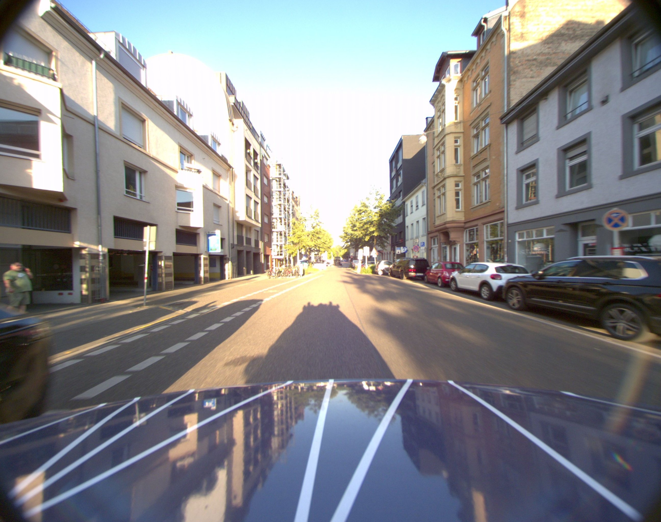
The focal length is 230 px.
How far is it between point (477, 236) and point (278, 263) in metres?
30.8

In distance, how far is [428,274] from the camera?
15076 mm

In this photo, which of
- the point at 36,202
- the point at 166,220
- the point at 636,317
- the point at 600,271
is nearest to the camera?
the point at 636,317

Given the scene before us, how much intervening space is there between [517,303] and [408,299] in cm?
356

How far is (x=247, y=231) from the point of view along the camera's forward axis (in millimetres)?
27381

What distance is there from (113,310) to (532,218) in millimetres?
19291

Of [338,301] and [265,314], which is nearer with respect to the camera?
[265,314]

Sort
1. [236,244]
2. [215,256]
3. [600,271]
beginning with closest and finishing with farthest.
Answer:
[600,271], [215,256], [236,244]

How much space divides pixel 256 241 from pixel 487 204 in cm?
2388

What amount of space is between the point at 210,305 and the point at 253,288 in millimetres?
5739

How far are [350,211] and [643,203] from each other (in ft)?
157

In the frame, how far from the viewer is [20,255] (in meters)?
8.33

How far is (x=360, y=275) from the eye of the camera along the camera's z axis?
24.8m

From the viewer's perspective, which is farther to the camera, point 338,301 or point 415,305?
point 338,301

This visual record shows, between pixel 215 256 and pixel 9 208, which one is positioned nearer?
pixel 9 208

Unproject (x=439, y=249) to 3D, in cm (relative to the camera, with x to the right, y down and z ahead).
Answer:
(1056, -142, 2289)

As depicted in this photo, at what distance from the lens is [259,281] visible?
20984 millimetres

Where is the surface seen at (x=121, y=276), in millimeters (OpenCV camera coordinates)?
(-19092, 1137, 21060)

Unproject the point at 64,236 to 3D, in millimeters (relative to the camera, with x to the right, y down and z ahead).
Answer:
(-10877, -1117, 9435)

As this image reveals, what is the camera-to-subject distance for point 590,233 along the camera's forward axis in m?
9.70

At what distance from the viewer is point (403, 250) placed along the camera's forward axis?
3208 cm

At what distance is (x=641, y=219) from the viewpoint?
8.03 m

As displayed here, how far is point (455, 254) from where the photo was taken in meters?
20.2
